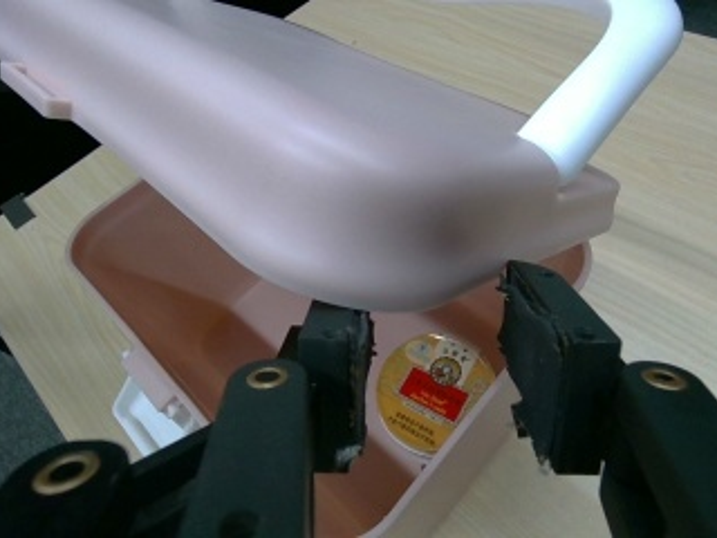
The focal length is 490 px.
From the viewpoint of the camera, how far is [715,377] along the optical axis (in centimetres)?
26.4

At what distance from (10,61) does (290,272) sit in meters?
0.13

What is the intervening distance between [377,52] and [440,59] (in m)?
0.07

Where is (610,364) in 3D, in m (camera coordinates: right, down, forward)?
(0.037, 0.014, 0.069)

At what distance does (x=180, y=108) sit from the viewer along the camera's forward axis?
9.2cm

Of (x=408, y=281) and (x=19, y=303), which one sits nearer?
(x=408, y=281)

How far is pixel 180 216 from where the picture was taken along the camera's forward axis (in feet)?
0.97

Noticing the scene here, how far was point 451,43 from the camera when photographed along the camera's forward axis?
1.622 ft

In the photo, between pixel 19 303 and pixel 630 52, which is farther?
pixel 19 303

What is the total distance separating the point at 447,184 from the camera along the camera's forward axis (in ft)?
0.26

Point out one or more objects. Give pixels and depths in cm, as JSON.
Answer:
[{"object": "small round tin", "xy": [438, 386], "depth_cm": 27.5}]

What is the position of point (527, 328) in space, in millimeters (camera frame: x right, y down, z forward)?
(30, 10, 83)

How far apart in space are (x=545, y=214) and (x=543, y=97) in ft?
1.18

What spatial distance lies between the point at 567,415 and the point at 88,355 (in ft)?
1.26

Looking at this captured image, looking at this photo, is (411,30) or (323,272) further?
(411,30)

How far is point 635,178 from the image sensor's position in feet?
1.15

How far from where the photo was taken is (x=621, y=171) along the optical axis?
1.174 ft

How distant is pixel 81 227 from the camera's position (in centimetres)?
25.9
